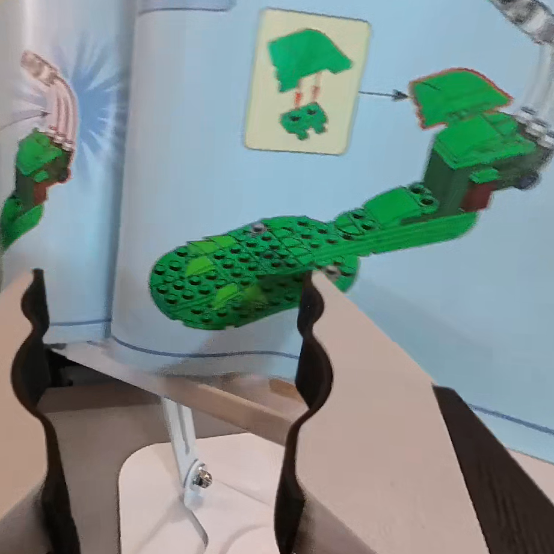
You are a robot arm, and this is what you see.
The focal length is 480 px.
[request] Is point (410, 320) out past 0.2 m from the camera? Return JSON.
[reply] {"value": false}
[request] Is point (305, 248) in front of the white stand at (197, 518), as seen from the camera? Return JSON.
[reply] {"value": true}
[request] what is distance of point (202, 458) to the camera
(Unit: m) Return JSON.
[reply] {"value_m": 0.33}
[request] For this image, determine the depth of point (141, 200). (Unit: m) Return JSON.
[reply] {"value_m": 0.15}
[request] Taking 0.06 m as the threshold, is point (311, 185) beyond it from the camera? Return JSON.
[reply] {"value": true}
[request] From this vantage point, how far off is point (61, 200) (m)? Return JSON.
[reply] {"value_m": 0.16}
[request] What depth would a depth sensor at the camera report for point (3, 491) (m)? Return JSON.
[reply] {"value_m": 0.06}
